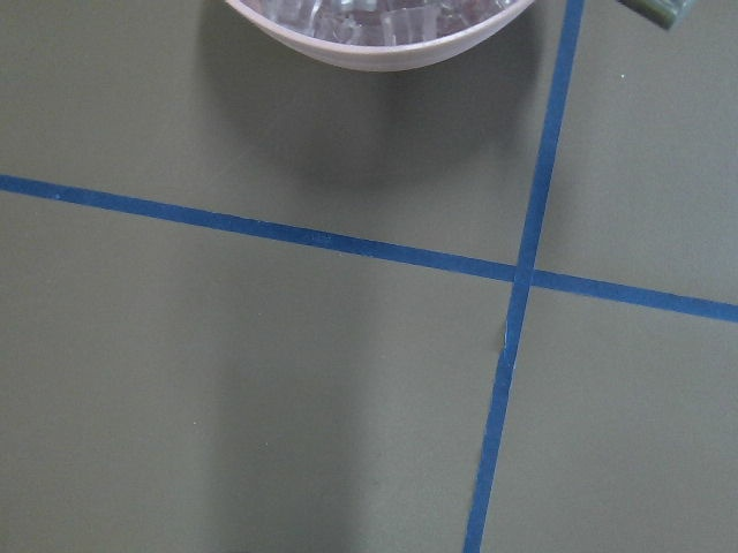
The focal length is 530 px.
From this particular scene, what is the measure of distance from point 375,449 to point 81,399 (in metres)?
0.185

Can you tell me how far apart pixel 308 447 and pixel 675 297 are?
0.772 ft

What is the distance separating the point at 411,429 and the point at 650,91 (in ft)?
0.802

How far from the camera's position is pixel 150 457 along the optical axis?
0.330m

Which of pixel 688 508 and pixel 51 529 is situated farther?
pixel 51 529

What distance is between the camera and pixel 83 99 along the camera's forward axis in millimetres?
329

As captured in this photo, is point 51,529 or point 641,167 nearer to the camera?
point 641,167

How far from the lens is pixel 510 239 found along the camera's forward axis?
0.316 m

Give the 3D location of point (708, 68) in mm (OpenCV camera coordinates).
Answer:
(197, -121, 310)

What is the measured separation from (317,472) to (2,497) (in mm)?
201

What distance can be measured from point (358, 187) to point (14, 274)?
0.222 m

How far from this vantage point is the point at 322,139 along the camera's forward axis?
32.2cm

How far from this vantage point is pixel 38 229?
0.332m

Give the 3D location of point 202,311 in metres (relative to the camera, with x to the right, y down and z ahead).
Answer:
(-0.103, 0.023, 0.327)

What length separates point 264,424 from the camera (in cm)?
32.6

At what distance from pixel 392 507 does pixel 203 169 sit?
235 millimetres

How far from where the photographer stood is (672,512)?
1.029 feet

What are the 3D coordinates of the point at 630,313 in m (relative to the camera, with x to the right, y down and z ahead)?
(0.153, 0.023, 0.314)

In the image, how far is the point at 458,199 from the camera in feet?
1.043

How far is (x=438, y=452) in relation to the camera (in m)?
0.320
